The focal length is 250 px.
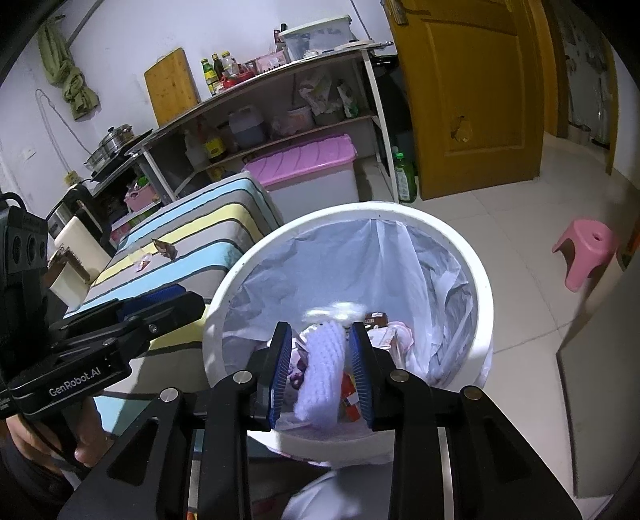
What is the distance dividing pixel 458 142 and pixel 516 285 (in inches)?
25.35

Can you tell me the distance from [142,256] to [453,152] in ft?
3.827

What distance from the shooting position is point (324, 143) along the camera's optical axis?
1.016 m

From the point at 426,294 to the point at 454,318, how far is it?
0.052 m

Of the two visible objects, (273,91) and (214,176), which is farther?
(214,176)

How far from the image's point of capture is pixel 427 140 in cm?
84.5

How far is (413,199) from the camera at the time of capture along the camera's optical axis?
1.077 meters

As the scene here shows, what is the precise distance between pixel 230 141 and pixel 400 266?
4.086ft

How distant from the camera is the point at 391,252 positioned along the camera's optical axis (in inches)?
10.42

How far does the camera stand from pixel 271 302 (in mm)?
286

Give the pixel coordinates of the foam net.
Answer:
(323,376)

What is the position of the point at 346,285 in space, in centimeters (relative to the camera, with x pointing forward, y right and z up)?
(30.6, 3.5, -2.1)

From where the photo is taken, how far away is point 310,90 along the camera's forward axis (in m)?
0.841

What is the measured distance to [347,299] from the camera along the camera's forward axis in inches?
12.33

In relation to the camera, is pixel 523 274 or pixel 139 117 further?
pixel 139 117

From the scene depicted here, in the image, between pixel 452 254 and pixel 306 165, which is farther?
pixel 306 165

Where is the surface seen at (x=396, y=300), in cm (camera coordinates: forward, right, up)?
(29.0, 9.7, -3.9)

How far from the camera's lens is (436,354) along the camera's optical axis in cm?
24.7
